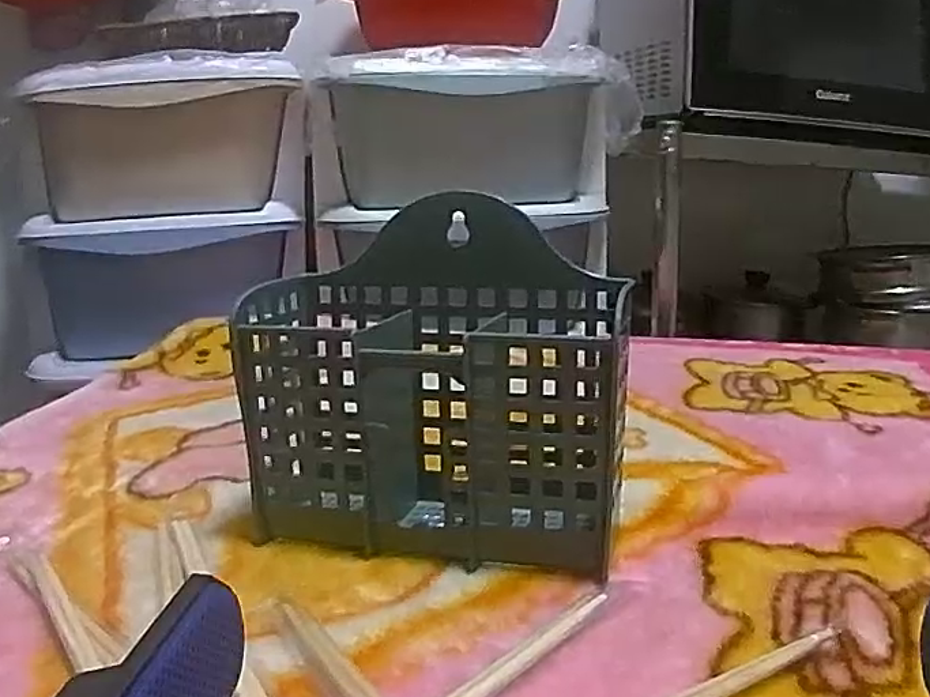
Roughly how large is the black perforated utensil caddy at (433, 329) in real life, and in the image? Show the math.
Physical span ~ 17.5 cm
Opposite edges: (409, 554), (448, 194)
Apparent span = sqrt((448 - 409)**2 + (554 - 194)**2) = 362 px
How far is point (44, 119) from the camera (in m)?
0.79
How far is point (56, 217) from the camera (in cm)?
82.9
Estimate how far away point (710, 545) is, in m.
0.39
